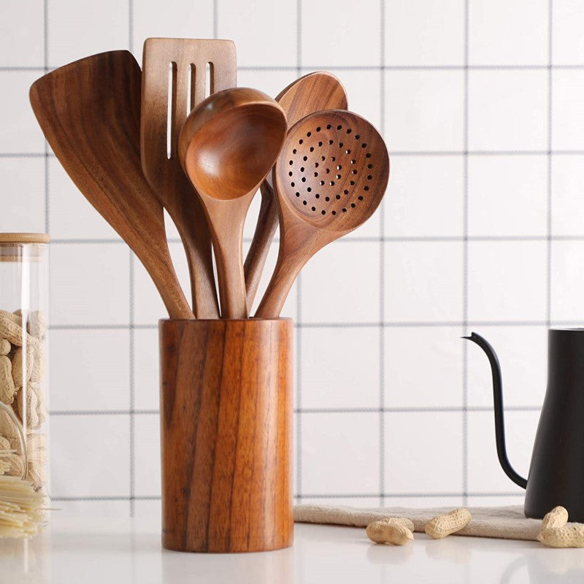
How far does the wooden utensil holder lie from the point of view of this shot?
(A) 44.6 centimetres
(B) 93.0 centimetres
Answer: (B) 93.0 centimetres
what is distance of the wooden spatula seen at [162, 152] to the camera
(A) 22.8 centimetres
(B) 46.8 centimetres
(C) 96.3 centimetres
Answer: (C) 96.3 centimetres
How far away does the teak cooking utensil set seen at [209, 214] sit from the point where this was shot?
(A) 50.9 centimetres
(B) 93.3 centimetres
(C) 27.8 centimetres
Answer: (B) 93.3 centimetres
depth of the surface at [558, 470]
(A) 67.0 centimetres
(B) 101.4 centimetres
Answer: (B) 101.4 centimetres
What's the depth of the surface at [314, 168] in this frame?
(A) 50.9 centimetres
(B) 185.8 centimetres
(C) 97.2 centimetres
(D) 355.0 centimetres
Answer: (C) 97.2 centimetres
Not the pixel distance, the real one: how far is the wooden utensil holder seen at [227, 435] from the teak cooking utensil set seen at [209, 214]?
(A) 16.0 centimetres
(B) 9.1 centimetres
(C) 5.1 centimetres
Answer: (A) 16.0 centimetres
